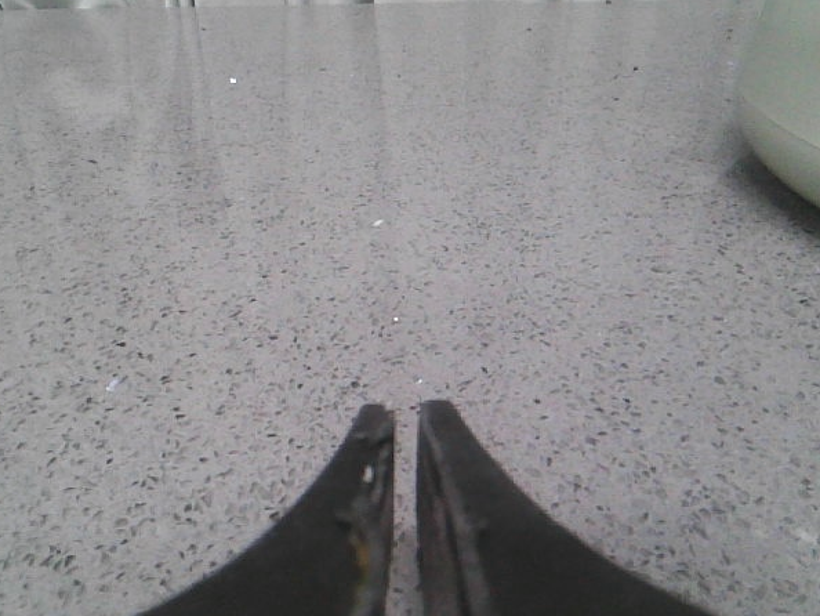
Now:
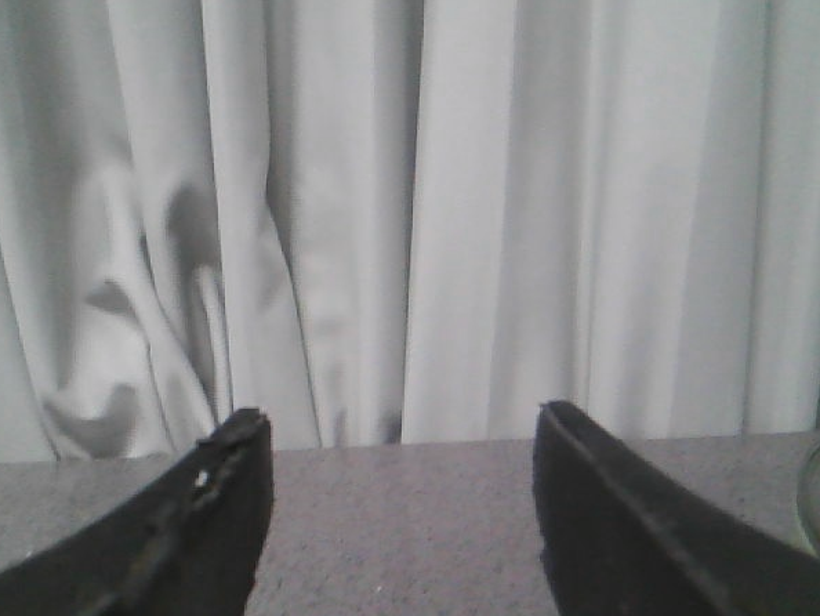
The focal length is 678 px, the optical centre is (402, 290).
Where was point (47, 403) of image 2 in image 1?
out of view
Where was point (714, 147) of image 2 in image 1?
out of view
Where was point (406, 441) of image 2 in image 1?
[379, 0]
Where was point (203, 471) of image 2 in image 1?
on the gripper
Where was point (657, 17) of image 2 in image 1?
out of view
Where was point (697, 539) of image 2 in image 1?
on the gripper
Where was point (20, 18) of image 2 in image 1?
out of view
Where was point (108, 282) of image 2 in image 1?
out of view
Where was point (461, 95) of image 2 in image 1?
out of view
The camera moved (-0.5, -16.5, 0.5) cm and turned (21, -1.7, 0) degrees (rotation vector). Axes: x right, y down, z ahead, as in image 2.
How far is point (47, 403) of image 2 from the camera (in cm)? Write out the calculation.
Match in image 1: out of view, so can't triangulate
Estimated depth ≈ 60.7 cm
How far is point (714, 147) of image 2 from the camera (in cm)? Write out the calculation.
Match in image 1: out of view, so can't triangulate
Estimated depth ≈ 58.3 cm
